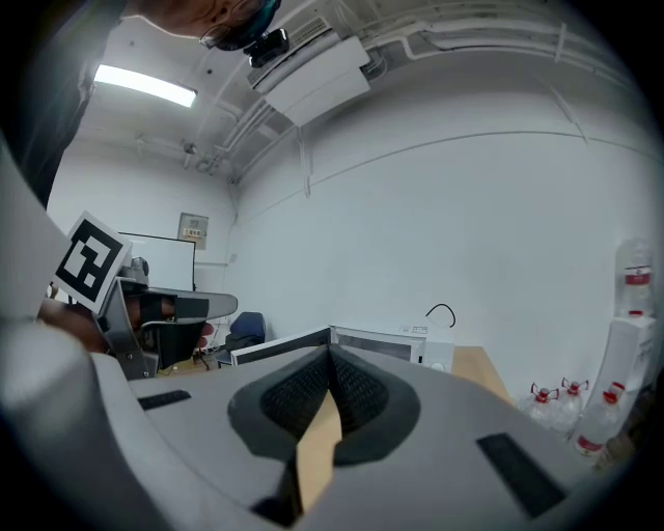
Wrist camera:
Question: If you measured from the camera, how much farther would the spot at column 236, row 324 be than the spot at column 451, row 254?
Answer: 0.64 meters

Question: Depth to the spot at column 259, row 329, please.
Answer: 1.39 meters

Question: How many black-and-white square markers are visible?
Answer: There is one black-and-white square marker.

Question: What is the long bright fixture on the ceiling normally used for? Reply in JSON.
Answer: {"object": "ceiling light", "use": "lighting the room"}

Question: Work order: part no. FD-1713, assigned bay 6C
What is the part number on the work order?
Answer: The part number is FD-1713.

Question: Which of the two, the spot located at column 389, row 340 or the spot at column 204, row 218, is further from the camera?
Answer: the spot at column 204, row 218

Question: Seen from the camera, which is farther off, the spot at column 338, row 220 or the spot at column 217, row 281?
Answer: the spot at column 217, row 281

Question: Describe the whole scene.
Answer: This is a wide-angle view of an indoor room with white walls and exposed pipes along the ceiling. Gripper fingers with dark textured pads fill the bottom centre, and part of a person's head leans in at the top. Clear bottles with red caps stand on the right, and a blue chair and a whiteboard are in the background.

